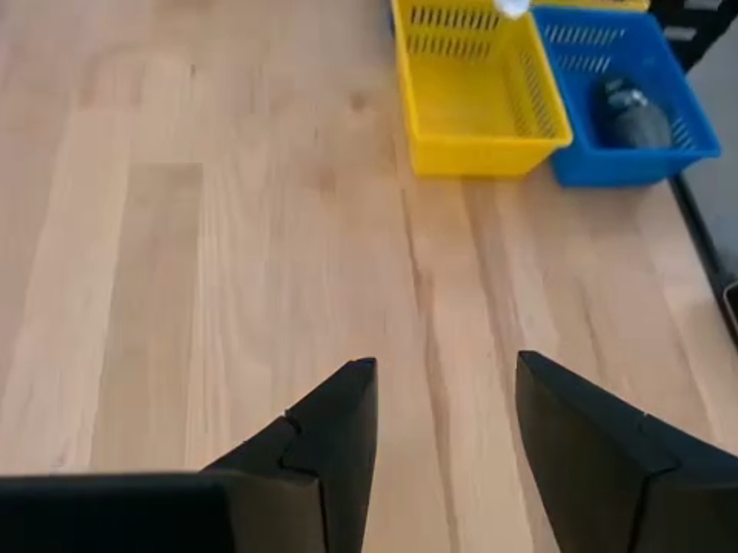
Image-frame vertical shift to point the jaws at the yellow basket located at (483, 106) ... up
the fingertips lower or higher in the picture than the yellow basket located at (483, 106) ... lower
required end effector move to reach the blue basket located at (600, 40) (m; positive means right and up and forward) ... +0.166, +0.106, +0.382
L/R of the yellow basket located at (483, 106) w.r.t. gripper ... right
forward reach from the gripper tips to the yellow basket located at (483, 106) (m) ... 0.344
